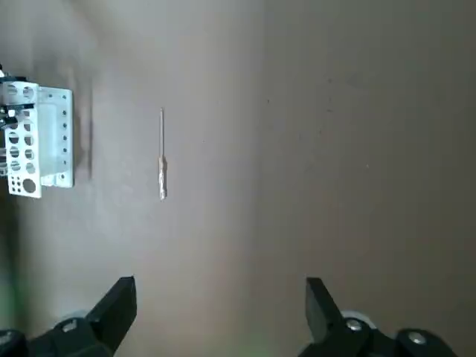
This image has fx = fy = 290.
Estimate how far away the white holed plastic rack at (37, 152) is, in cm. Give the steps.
True span ≈ 22.0 cm
Edges: (36, 84), (36, 197)
Span in the image = 197 - 84 = 113 px
Depth = focal length * true span / span in the image = 290 * 22.0 / 113 = 56.5 cm
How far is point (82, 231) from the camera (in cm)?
68.9
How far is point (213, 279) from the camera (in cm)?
66.7
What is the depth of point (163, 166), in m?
0.628
